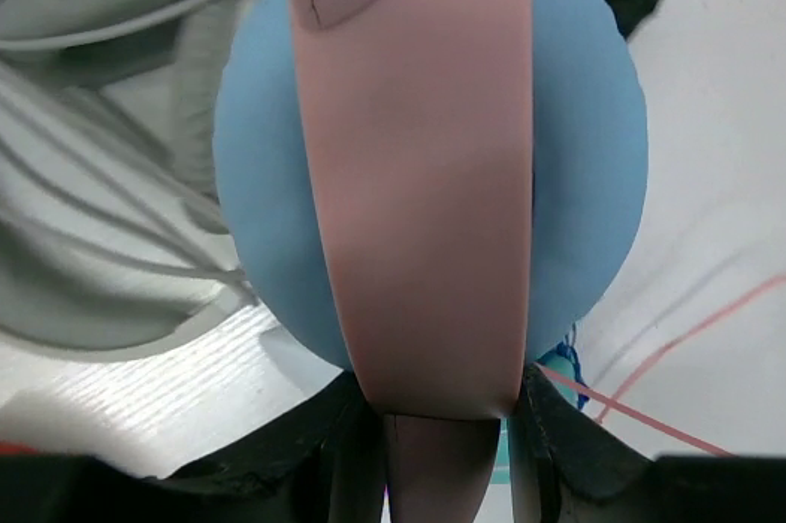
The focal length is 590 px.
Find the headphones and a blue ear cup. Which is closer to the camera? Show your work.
Headphones: at (432, 109), depth ≈ 7.1 cm
Blue ear cup: at (588, 94), depth ≈ 9.2 cm
Compare the depths: 7.1 < 9.2
Closer: headphones
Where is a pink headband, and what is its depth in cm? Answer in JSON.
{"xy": [411, 23], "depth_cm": 6.6}
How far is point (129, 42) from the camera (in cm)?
23.3
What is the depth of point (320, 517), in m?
0.076
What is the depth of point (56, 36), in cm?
21.9
